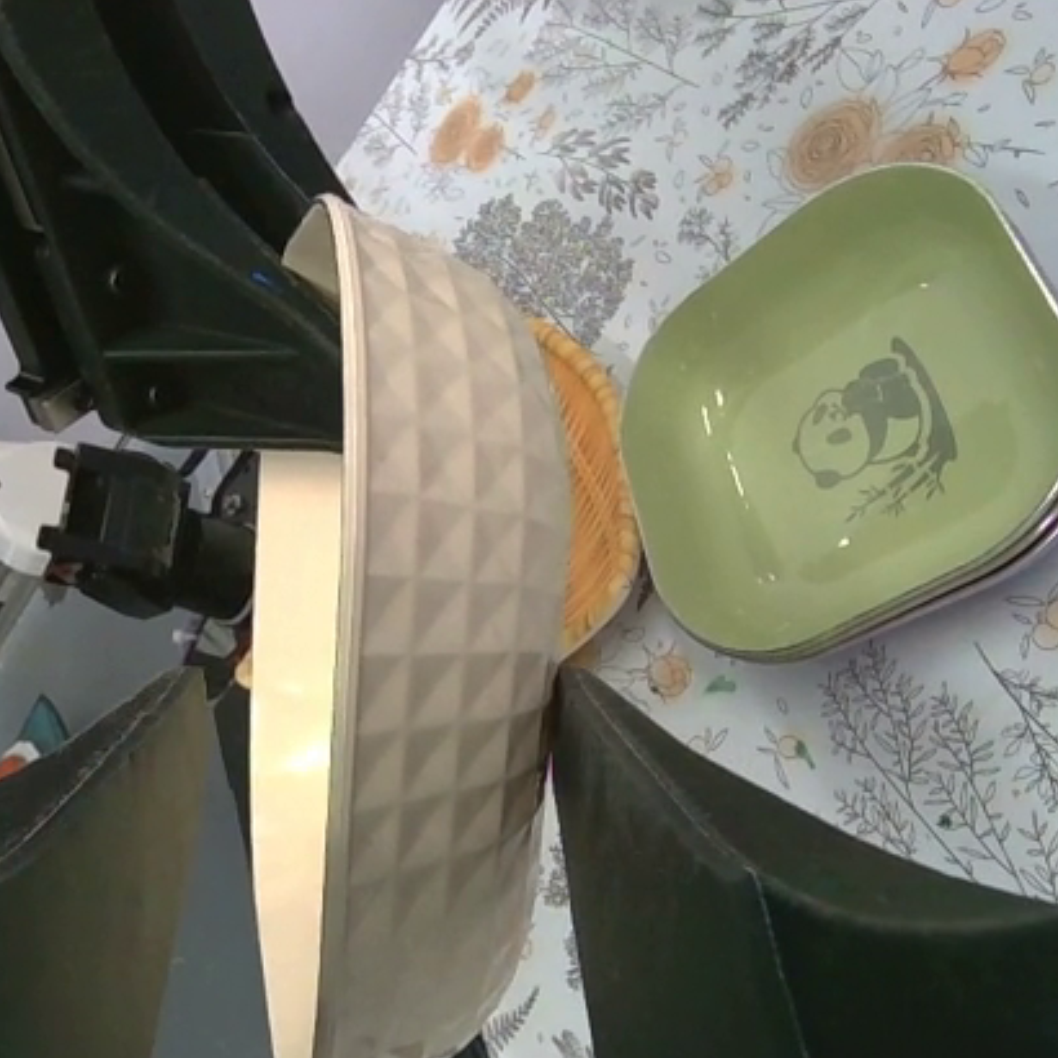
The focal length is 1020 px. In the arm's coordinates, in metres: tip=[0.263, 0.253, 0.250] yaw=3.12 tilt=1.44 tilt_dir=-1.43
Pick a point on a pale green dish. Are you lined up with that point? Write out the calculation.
Pale green dish: at (858, 421)
Spot straight below the gripper: (1016, 879)
Error right in the image ≈ -0.002 m
Error up in the image ≈ 0.148 m
Image right, in the arm's axes = (cos(yaw), sin(yaw)) = (cos(3.12), sin(3.12)) = (-1.000, 0.022)
Image up, in the arm's axes = (-sin(yaw), cos(yaw)) = (-0.022, -1.000)
Move = error right × image right + error up × image up = -0.002 × (-1.000, 0.022) + 0.148 × (-0.022, -1.000) = (-0.001, -0.148) m
New position = tip + move = (0.263, 0.253) + (-0.001, -0.148) = (0.262, 0.105) m
Distance to move = √((-0.001)² + (-0.148)²) = 0.148 m
Lined up (within 0.02 m)? 0.148 ≥ 0.02, so no
